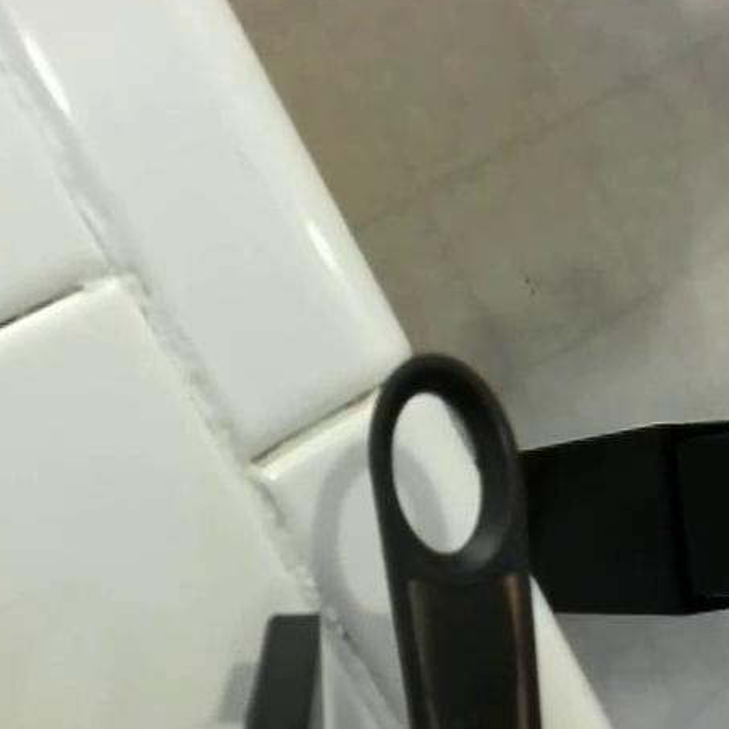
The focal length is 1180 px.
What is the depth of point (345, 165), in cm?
127.6
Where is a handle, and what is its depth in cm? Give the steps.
Position in the image: (456, 589)
Endpoints: (399, 650), (532, 631)
Size in pixels = √((532 - 399)² + (650 - 631)²) = 134 px
Actual size ≈ 2.1 cm
Depth = focal length · actual size / size in pixels = 1180 · 2.1 / 134 = 18.5 cm
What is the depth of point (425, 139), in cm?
132.3
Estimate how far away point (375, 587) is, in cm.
19.9
